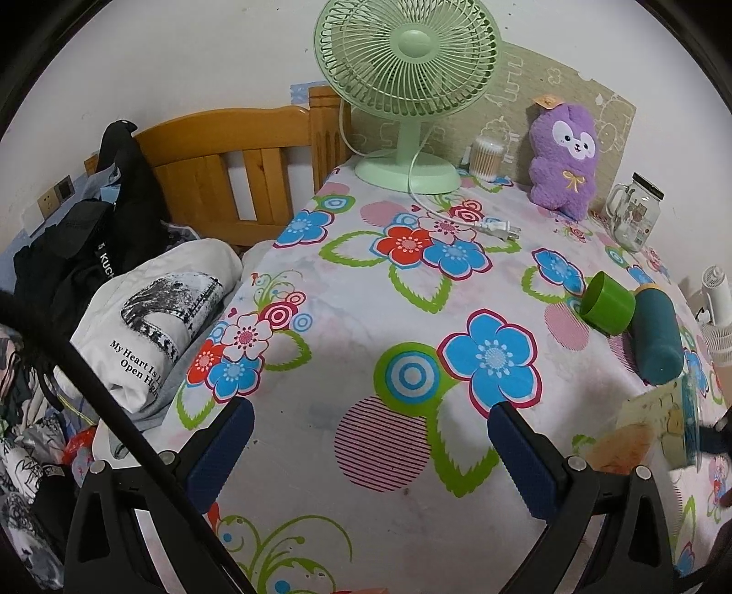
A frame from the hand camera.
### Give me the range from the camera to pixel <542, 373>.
About 18.8 centimeters.

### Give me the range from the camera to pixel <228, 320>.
About 21.0 centimeters.

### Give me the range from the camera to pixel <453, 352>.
About 20.0 centimeters.

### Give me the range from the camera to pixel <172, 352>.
About 29.9 centimeters.

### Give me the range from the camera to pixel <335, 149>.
About 45.2 centimeters.

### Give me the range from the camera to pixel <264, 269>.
About 25.3 centimeters.

